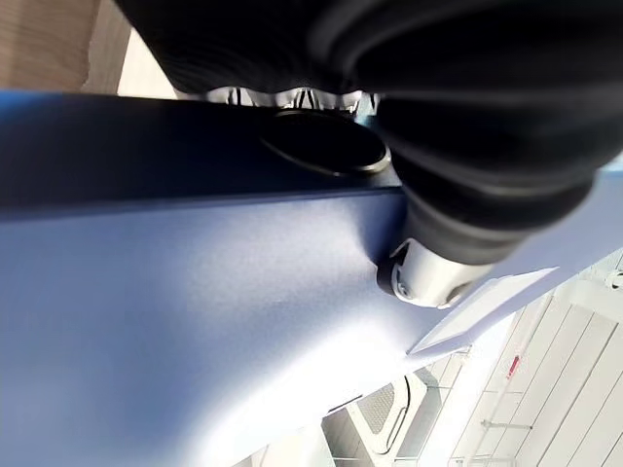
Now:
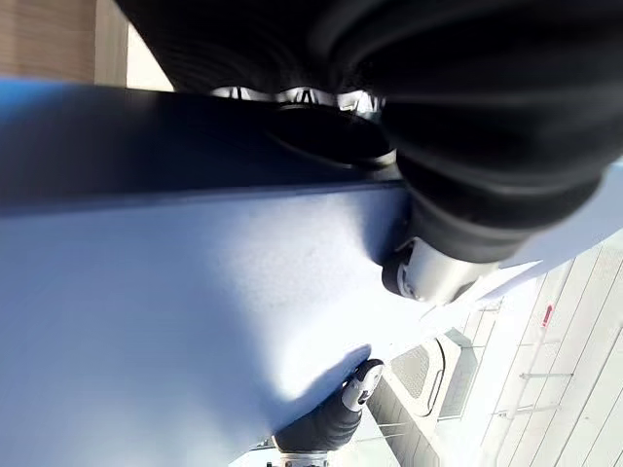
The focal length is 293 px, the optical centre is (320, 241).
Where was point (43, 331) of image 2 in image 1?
out of view
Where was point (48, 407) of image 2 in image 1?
out of view
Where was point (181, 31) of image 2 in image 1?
on the gripper
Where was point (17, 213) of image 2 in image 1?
on the gripper
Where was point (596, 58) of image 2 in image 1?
on the gripper
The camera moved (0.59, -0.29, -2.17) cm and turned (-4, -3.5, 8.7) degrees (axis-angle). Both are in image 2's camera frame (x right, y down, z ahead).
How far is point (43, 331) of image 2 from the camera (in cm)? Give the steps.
In image 1: out of view, so can't triangulate
Depth by eye: about 6.0 cm
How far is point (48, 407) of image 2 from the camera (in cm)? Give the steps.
In image 1: out of view, so can't triangulate
Depth by eye: about 7.3 cm
